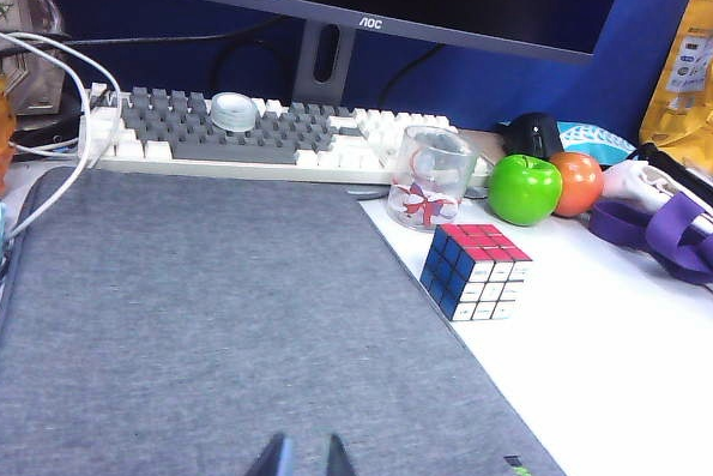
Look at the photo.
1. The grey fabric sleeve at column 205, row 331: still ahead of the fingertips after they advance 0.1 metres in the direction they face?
Yes.
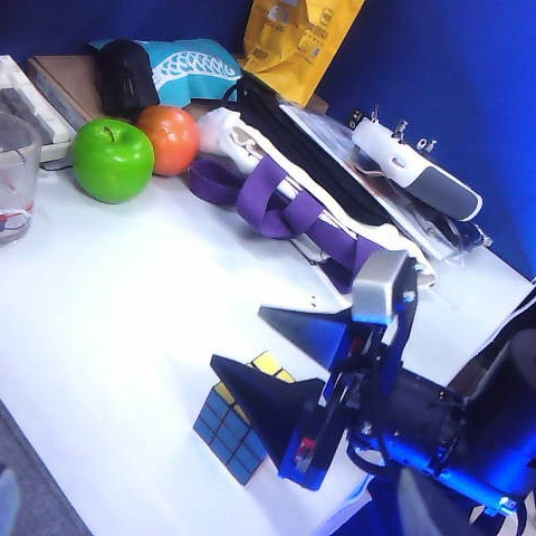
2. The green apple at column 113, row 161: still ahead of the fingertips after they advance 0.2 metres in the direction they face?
Yes.
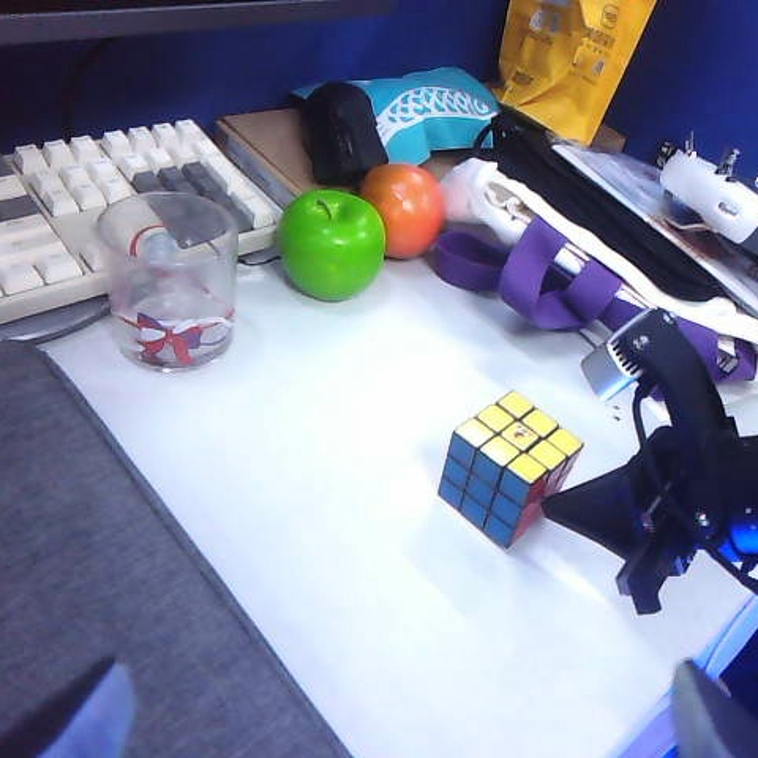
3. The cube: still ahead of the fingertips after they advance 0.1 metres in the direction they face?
Yes.
